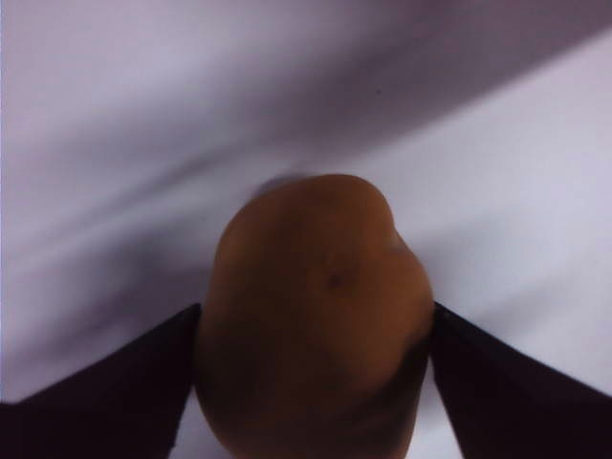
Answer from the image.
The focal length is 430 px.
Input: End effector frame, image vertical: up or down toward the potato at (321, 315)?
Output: up
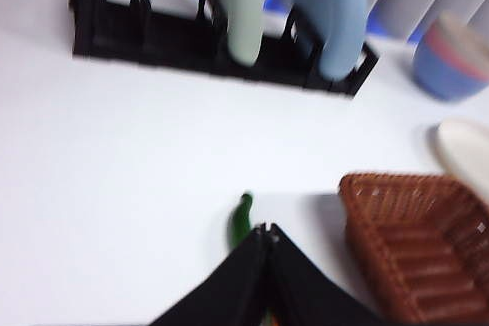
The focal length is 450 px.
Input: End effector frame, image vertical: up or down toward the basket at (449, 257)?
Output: down
